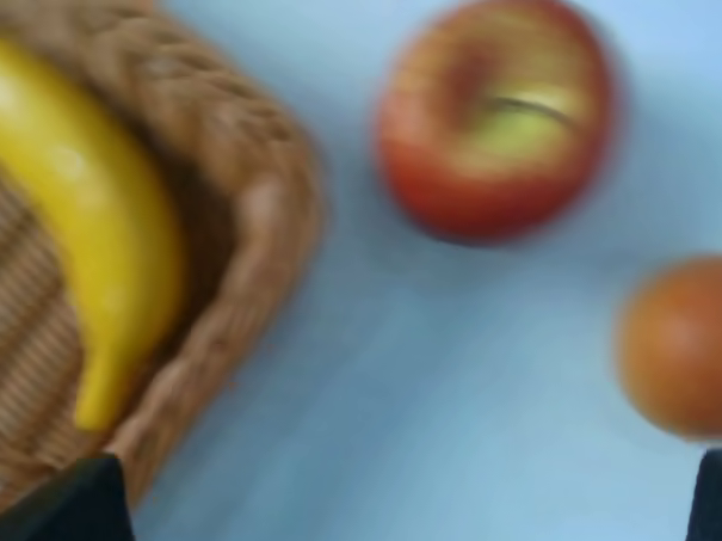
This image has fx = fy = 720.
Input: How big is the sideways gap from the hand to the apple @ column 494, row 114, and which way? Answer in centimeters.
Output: right 2.9 cm
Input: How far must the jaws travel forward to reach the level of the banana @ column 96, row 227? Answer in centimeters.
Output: 13.3 cm
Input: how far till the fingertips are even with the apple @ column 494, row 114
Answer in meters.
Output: 0.116 m
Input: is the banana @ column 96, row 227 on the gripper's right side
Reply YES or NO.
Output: NO
